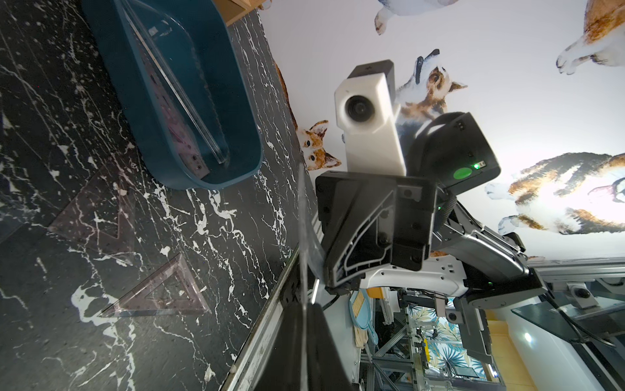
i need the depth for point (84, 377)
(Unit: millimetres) It's about 173 millimetres away.
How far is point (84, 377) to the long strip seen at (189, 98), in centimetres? Looks like 29.8 centimetres.
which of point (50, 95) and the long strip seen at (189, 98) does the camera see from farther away My answer is the long strip seen at (189, 98).
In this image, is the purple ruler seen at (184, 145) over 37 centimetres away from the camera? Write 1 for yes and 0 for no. 0
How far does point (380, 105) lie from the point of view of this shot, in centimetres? That's 16.9 centimetres.
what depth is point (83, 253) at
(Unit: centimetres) Roughly 18.6 centimetres from the viewpoint.
